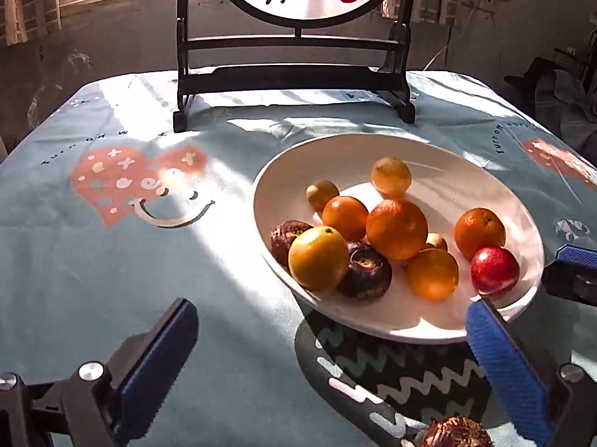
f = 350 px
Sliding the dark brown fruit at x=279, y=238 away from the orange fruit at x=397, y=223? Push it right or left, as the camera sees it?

Left.

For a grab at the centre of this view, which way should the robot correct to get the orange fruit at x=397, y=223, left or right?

Right.

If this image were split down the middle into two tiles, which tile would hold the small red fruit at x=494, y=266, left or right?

Right.

